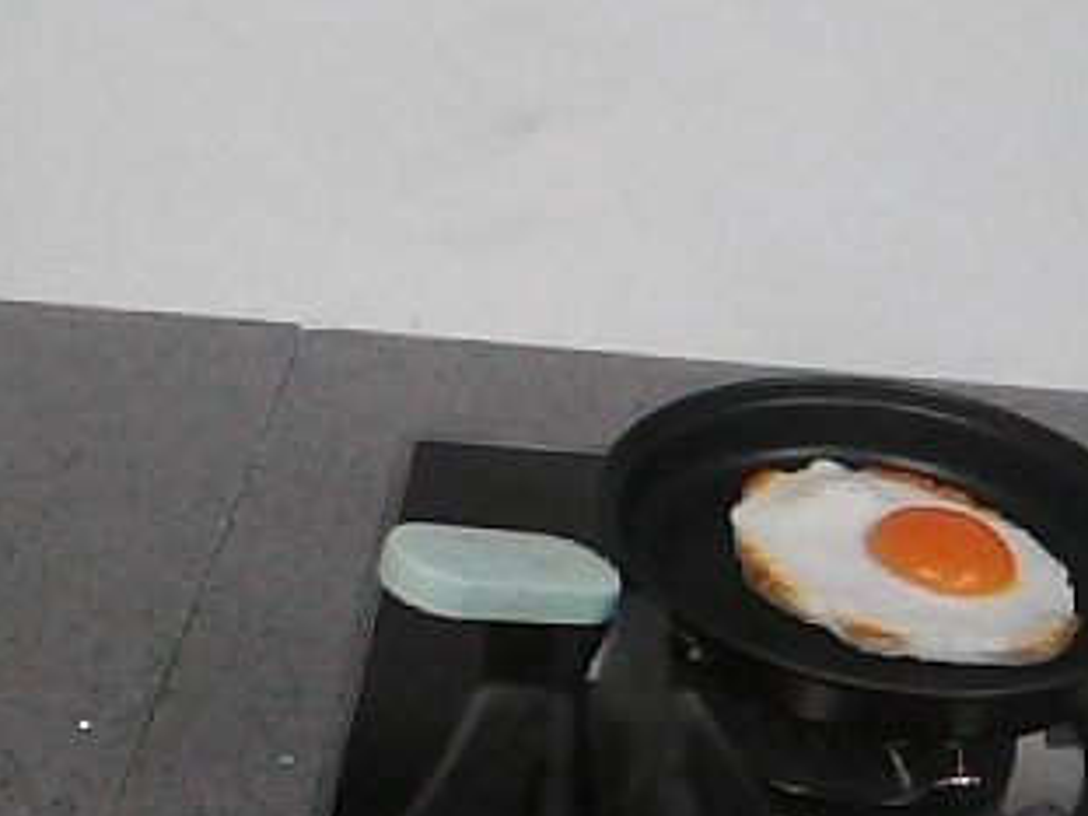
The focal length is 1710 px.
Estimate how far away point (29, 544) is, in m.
0.600
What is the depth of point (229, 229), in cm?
74.6
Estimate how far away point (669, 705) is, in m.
0.114
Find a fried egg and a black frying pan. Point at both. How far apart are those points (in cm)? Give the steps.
Fried egg: pixel (886, 558), depth ≈ 48.8 cm
Black frying pan: pixel (683, 460), depth ≈ 53.3 cm
Gap across the image ≈ 6.2 cm
Depth gap = 53.3 - 48.8 = 4.5 cm
Straight-line distance = √(gap across the image² + depth gap²) = √(6.2² + 4.5²) = 7.7 cm
